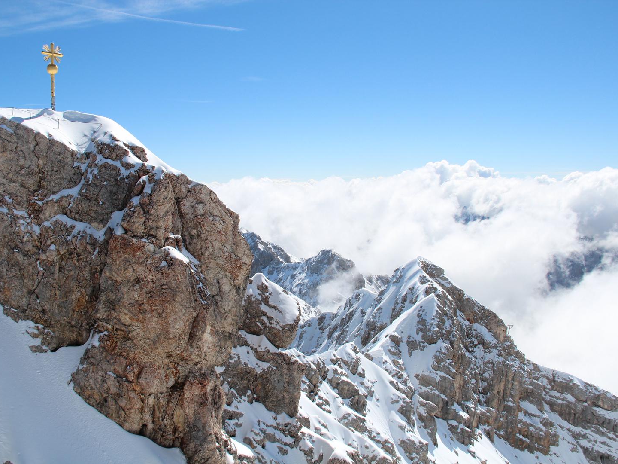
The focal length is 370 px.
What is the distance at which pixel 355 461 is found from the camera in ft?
173

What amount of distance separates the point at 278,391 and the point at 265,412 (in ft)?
9.32

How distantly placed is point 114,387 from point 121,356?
2.30 m

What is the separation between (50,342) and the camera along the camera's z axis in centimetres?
2950

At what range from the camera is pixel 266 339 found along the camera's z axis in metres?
49.0

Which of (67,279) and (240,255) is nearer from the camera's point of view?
(67,279)

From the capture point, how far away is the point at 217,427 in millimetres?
32114

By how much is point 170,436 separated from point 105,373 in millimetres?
7295

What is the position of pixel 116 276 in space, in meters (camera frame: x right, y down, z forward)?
(-15.43, 3.59, 29.33)

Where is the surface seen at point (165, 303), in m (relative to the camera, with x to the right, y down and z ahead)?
(-11.51, 5.74, 29.38)

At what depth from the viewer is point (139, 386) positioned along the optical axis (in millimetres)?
29138

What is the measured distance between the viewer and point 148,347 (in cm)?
2956

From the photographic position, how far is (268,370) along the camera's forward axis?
1854 inches

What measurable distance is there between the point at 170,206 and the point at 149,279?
21.2 ft

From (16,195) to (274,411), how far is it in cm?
3650

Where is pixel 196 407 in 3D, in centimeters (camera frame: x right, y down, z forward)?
(-941, 1458, 3073)

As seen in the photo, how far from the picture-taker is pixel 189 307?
99.5 feet

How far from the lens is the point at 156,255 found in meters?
29.9

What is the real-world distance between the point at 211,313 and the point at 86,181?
15900 mm

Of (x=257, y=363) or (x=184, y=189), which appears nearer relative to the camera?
(x=184, y=189)

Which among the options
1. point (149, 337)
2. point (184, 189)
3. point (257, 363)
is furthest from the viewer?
point (257, 363)

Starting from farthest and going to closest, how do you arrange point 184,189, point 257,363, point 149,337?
point 257,363, point 184,189, point 149,337
